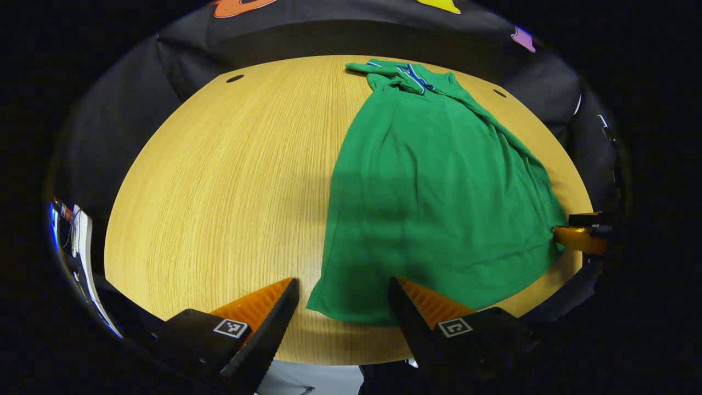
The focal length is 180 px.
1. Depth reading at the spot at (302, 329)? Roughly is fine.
12 centimetres
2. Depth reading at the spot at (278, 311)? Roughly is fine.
9 centimetres
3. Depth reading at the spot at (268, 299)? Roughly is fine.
9 centimetres
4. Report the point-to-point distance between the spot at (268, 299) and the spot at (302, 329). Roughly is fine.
7 centimetres
